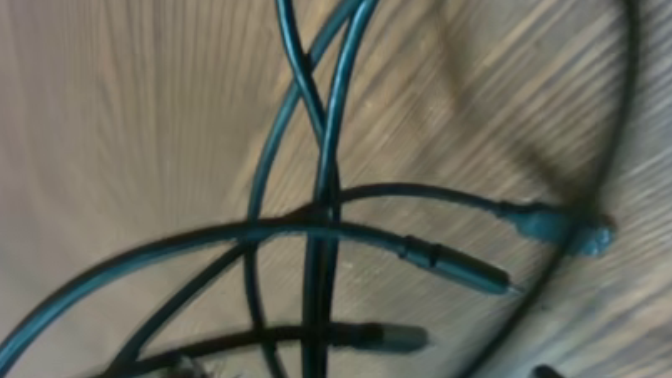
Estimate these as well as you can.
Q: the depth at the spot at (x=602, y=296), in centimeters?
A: ~21.1 cm
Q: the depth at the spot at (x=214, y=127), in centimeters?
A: ~31.6 cm
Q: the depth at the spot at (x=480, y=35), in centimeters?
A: ~18.2 cm
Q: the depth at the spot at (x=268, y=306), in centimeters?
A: ~41.0 cm
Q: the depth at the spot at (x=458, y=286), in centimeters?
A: ~26.1 cm
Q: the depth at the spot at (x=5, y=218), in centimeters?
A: ~76.9 cm
